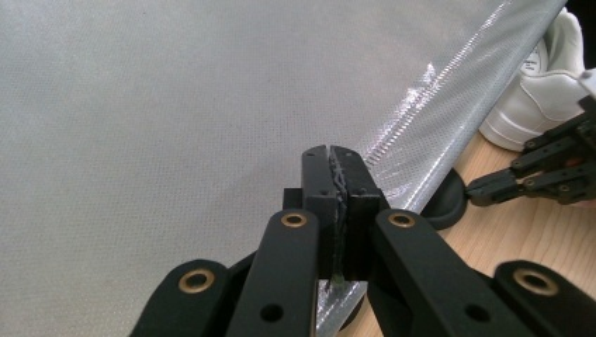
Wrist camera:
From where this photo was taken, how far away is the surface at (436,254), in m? around 0.061 m
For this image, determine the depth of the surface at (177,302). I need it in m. around 0.053 m
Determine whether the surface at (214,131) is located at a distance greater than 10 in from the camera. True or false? false
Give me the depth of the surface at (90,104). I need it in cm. around 15.9 cm
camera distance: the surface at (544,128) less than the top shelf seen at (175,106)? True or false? false
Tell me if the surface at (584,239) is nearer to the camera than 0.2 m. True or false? false
